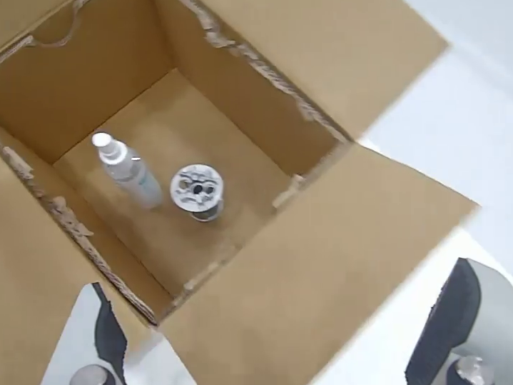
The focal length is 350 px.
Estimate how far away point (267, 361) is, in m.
0.238
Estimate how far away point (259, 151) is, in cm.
45.4
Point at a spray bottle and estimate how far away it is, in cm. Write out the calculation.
Location: (128, 171)
Opposite edges: (113, 180), (141, 158)
Apparent size = √((141 - 113)² + (180 - 158)²) = 36 px
True size ≈ 3.7 cm
Depth = focal length × true size / apparent size = 350 × 3.7 / 36 = 36.0 cm
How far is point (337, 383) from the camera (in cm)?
40.2
